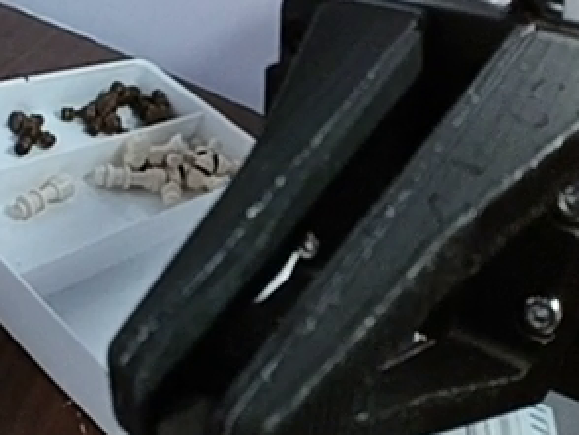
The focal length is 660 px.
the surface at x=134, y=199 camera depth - 468 mm.
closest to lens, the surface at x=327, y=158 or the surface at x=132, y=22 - The surface at x=327, y=158.
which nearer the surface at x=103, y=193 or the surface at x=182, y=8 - The surface at x=103, y=193.
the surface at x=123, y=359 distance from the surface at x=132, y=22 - 702 mm.
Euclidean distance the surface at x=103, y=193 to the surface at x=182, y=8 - 323 mm.
